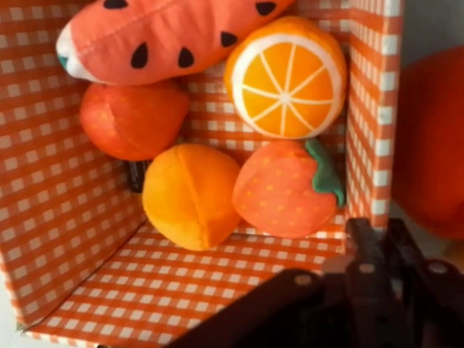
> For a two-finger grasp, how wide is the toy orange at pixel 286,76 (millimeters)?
roughly 52 mm
